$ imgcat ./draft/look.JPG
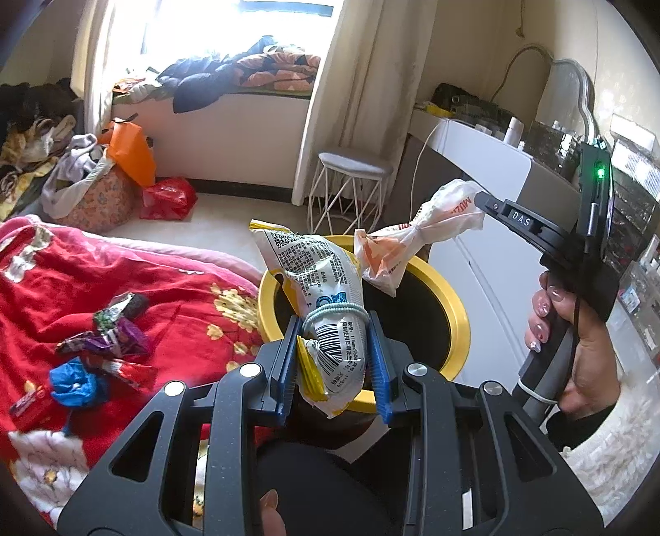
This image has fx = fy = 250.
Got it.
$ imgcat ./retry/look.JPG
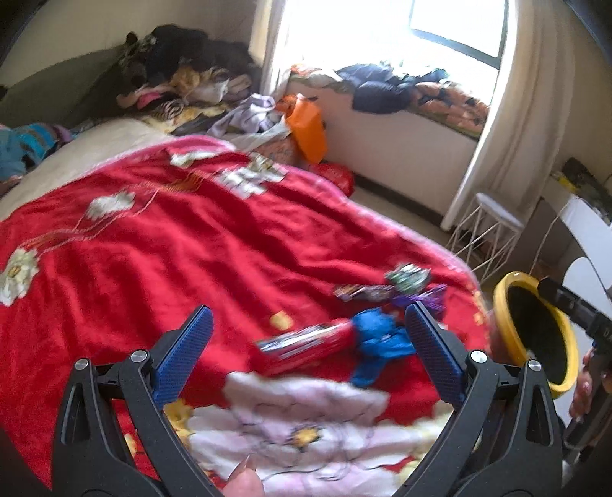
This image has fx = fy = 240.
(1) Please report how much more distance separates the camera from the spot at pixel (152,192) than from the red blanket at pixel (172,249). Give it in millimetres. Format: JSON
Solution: {"estimate_mm": 93}
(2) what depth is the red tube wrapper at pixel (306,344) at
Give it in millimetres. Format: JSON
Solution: {"estimate_mm": 173}
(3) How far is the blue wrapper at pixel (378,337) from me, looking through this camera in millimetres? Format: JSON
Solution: {"estimate_mm": 190}
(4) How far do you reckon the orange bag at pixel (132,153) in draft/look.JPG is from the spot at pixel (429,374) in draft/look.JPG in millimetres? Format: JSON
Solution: {"estimate_mm": 1539}
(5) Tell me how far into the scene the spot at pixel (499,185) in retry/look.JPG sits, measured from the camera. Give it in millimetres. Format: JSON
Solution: {"estimate_mm": 985}
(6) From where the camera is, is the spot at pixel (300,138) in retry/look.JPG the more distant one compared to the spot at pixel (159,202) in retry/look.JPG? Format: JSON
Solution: {"estimate": true}
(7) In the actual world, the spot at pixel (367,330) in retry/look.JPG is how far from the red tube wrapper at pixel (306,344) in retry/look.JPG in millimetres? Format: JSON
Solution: {"estimate_mm": 56}
